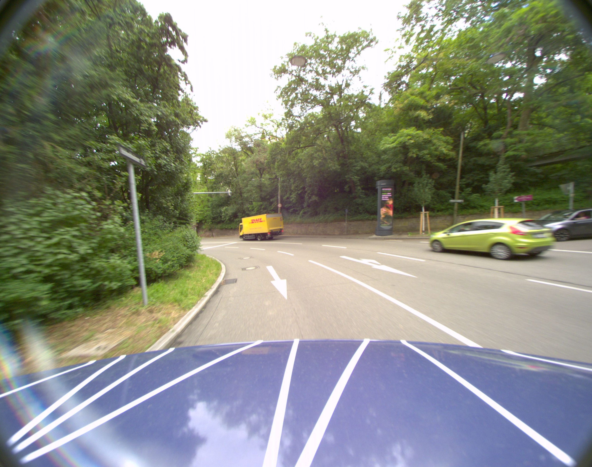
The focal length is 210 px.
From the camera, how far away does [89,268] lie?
368 cm

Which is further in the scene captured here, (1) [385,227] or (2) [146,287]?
(1) [385,227]

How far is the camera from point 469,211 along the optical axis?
61.6 ft

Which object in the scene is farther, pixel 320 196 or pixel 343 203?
pixel 320 196

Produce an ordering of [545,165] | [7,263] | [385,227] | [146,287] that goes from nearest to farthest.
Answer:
[7,263], [146,287], [385,227], [545,165]

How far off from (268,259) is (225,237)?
2727 centimetres

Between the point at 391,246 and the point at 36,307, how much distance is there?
14589mm

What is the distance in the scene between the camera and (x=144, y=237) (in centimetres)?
618

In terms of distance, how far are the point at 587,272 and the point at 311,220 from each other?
24.5 meters

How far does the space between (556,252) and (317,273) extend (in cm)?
699

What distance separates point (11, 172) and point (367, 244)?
15.7m

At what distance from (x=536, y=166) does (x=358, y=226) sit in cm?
1898

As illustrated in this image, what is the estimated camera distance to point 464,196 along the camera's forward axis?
21042 mm

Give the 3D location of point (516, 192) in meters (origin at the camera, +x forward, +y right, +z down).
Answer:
(19.02, 20.07, -3.93)

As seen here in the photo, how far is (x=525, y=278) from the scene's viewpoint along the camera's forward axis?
5.43 meters

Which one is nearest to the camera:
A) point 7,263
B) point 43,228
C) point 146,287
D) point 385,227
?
point 7,263

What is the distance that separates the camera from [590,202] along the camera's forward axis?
16.9 m

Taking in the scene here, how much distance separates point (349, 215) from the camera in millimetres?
24472

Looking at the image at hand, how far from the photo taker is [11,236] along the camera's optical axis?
284 cm

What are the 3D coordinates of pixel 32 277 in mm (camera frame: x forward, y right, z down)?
(2825, -3592, 565)

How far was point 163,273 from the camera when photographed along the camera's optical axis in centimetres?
549

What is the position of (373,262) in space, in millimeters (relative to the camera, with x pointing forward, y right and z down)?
(9088, 3354, 1171)

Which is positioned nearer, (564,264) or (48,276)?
(48,276)
